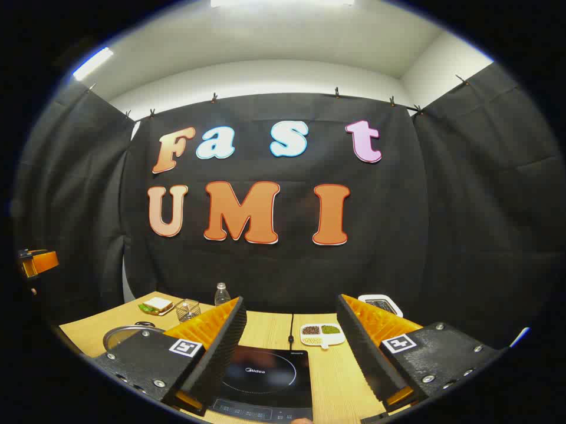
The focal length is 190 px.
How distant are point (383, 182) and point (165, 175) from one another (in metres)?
1.166

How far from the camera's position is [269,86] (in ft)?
3.452

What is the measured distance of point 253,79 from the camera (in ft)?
3.521

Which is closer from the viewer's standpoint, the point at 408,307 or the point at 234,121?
the point at 408,307

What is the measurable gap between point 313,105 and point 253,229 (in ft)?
2.850

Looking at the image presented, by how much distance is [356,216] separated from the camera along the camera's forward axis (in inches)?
32.77

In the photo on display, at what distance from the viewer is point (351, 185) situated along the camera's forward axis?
85.1 centimetres

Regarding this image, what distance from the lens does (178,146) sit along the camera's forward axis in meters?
0.921

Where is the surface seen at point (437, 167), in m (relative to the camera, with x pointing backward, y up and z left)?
(-0.725, 0.275, -0.814)

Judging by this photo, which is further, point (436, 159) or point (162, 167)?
point (162, 167)

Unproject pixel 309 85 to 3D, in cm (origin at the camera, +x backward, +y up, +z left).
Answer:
(-103.4, 100.5, -17.8)

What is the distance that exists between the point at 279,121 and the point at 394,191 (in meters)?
0.744

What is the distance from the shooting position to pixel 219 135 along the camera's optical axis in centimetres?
94.1

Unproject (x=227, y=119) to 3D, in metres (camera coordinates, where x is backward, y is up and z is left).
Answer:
(-0.958, 0.616, 0.330)

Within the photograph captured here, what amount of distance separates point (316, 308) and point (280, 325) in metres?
0.241

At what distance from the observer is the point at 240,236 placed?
85.7cm

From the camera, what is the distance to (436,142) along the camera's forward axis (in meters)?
0.714

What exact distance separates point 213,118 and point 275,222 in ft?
2.655

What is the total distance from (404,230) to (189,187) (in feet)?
3.693

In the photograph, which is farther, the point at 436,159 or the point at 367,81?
the point at 367,81

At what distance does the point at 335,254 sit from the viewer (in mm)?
823
